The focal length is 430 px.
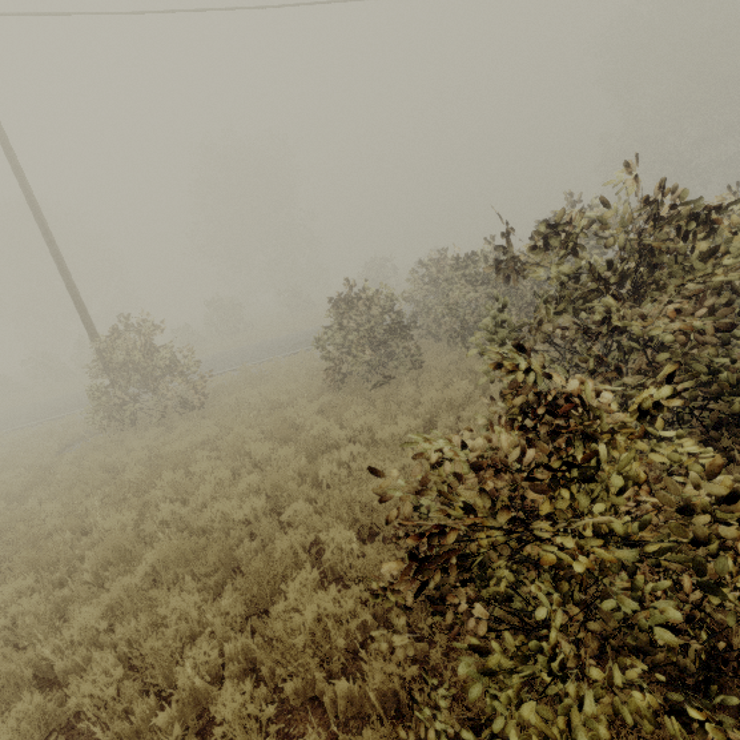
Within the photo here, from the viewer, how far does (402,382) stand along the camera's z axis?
11698mm

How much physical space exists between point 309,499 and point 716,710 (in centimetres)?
541

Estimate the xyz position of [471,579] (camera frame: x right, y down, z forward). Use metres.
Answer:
(0.62, 1.28, 2.53)

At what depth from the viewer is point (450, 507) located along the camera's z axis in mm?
2845

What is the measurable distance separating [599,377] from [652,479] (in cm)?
162

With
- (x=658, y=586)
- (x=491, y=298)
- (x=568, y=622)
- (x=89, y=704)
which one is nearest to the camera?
(x=658, y=586)

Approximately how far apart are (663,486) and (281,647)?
3575mm

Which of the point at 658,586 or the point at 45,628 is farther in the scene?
the point at 45,628

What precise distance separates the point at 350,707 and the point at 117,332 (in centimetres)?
1305

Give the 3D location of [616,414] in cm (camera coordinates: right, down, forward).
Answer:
(149, 27, 255)

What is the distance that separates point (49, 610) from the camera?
5.86m

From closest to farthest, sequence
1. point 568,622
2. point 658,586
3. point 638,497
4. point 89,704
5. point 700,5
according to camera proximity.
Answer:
point 658,586 < point 568,622 < point 638,497 < point 89,704 < point 700,5

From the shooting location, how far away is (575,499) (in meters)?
2.08

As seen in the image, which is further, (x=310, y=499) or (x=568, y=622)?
(x=310, y=499)

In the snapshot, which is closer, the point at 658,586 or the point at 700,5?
the point at 658,586

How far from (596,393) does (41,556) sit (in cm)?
862

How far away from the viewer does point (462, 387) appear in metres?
9.56

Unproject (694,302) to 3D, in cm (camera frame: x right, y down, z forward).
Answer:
(364, -75, 478)

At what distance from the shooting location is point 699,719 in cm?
190

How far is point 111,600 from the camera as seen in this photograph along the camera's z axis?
5.34m

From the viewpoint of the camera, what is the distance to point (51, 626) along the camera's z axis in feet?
18.0

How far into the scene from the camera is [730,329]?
385 centimetres
